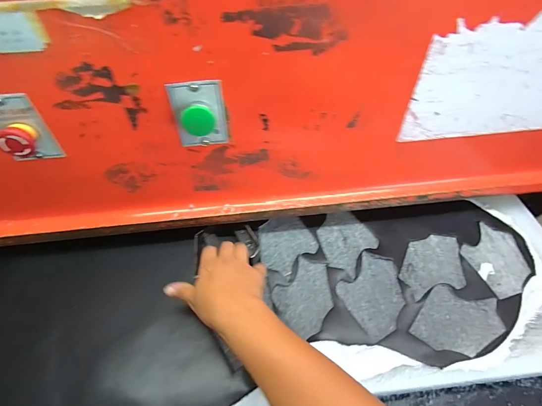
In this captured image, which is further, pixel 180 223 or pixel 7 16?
pixel 180 223

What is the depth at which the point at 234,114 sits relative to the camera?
393mm

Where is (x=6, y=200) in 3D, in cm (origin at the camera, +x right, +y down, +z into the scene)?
(-62.3, -0.6, 73.6)

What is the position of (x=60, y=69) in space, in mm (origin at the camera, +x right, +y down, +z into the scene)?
(-217, -138, 323)

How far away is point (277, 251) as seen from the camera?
21.19 inches

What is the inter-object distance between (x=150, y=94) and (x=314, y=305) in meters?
0.369

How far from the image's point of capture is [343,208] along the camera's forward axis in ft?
1.757

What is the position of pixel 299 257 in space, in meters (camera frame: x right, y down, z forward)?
(0.049, 0.093, 0.532)

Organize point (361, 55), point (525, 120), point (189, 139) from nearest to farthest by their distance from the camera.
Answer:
point (361, 55) → point (189, 139) → point (525, 120)

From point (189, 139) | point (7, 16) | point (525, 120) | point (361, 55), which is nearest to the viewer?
point (7, 16)

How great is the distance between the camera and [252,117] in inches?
15.79

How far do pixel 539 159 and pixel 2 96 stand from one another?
0.762 metres

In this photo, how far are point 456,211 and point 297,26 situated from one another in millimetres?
462

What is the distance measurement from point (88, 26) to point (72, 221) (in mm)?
307

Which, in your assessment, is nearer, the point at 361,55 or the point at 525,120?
the point at 361,55

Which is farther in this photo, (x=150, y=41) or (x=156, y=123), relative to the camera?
(x=156, y=123)

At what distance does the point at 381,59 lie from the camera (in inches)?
14.31

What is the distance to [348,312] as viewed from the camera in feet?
1.548

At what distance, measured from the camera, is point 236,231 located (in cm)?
54.7

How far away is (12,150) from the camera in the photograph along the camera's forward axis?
367 mm

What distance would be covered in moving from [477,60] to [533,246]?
36.1 centimetres

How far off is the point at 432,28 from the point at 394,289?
0.362 m

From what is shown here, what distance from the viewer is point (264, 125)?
1.357ft
